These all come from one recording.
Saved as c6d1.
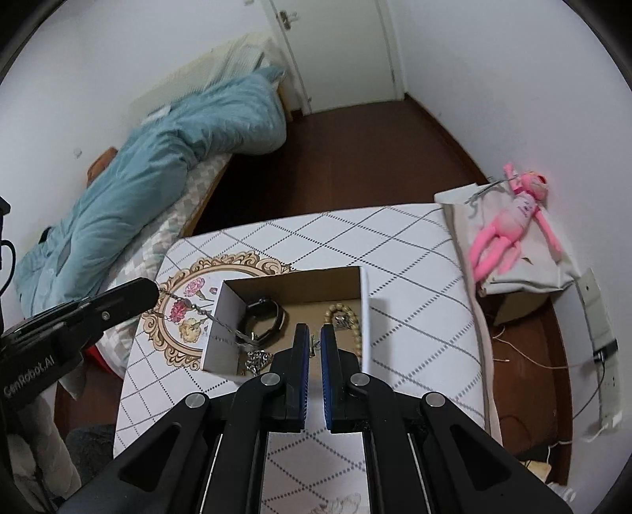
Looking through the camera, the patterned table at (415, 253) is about 12.7 in away.
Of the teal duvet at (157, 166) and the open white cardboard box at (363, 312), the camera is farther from the teal duvet.
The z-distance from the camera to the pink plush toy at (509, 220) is 20.3 in.
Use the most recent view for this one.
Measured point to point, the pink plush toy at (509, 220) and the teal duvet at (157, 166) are 38.0 in apart.
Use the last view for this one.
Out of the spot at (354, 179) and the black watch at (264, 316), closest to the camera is the black watch at (264, 316).
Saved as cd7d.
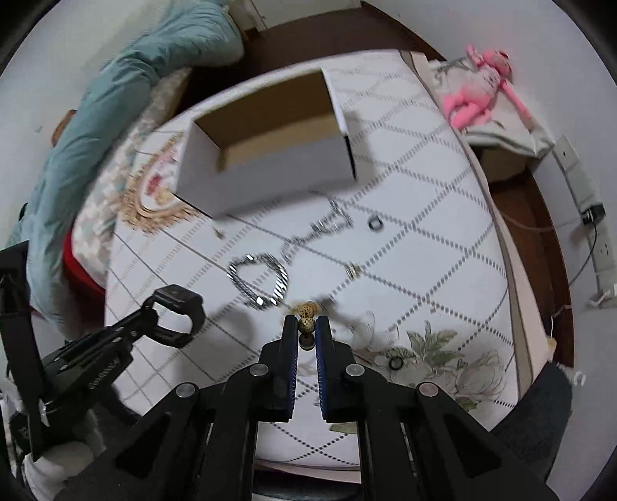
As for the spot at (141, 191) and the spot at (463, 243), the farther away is the spot at (141, 191).
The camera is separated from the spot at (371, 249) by 8.3 in.
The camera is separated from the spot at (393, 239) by 8.1 in.
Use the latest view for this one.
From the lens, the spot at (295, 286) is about 8.7 in away.
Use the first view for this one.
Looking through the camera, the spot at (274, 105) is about 45.4 in away.
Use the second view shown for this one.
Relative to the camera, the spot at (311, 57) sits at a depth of 40.0 in.
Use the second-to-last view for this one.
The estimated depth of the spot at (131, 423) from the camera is 10.6 in.
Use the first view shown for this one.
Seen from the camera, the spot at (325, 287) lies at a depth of 11.4 in.
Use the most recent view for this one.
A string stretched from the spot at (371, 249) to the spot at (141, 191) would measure 16.0 in.
